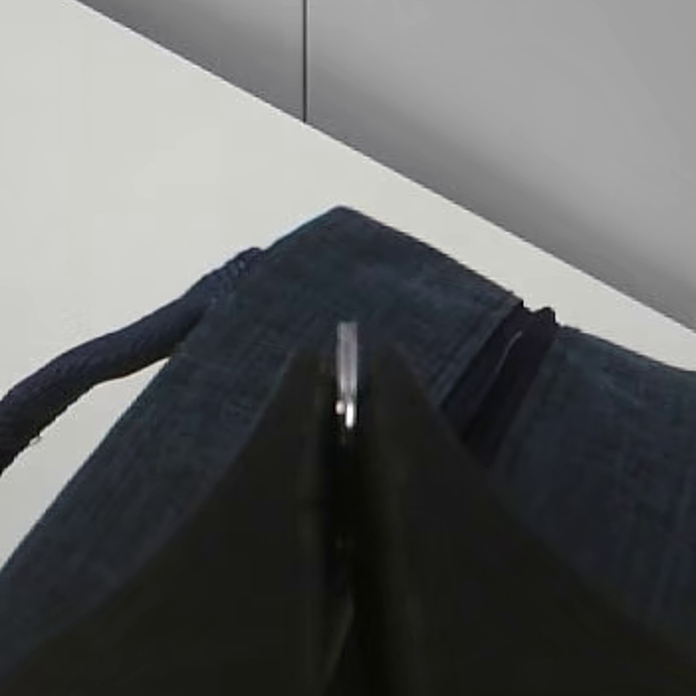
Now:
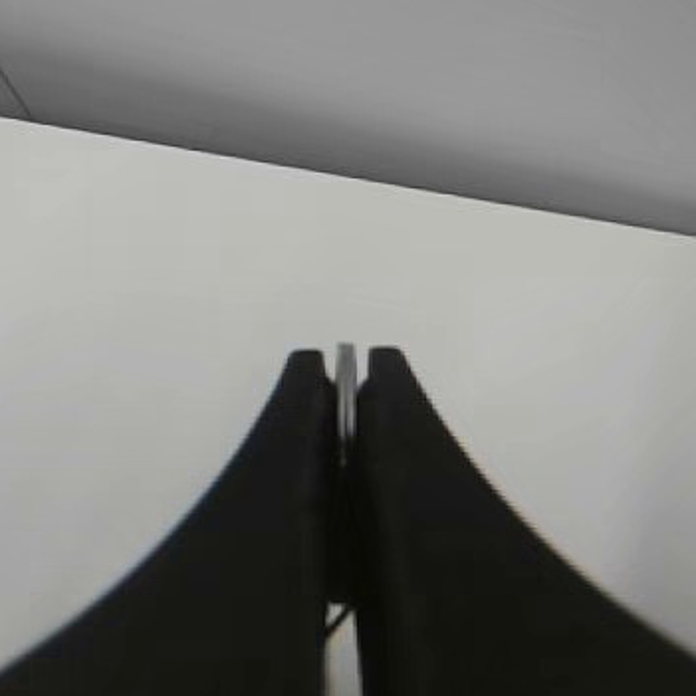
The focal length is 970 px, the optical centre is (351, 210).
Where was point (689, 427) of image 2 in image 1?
out of view
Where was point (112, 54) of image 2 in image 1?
[417, 106]
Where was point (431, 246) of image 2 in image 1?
[657, 348]
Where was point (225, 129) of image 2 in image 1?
[480, 199]
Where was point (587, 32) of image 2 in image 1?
out of view
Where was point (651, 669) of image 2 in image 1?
on the gripper
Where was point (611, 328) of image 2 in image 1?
out of view
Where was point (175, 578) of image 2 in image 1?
on the gripper
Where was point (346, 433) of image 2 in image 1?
on the gripper
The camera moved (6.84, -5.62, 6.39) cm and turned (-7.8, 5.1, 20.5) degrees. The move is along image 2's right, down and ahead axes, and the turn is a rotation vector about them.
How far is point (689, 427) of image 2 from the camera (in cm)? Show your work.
Match in image 1: out of view, so can't triangulate
Depth: about 31.9 cm
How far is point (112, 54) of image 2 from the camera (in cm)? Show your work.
Match in image 1: (417, 106)
Lens distortion: small
Without the rotation = (417, 106) rotated by (7.8, -5.1, -20.5) degrees = (267, -29)
Disparity in x = 267 - 112 = 155 px
Pixels from centre = 267 - 351 = -84 px
Depth = (focal length * move right - pixels from centre * move ahead) / disparity = (970 * 6.84 - (-84) * 6.39) / 155 = (6634.8 - (-536.76)) / 155 = 7171.56 / 155 = 46.3 cm
